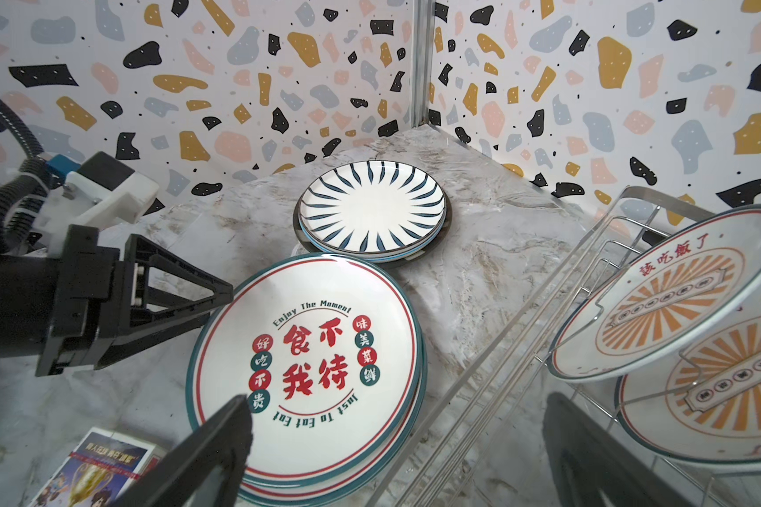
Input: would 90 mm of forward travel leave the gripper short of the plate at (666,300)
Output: Yes.
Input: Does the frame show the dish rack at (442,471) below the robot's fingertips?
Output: Yes.
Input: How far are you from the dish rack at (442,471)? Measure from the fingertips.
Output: About 188 mm.
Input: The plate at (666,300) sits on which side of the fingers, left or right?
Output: Right.
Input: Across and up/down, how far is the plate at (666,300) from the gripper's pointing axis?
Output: Right: 210 mm, down: 55 mm.
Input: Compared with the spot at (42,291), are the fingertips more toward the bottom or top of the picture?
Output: Bottom.
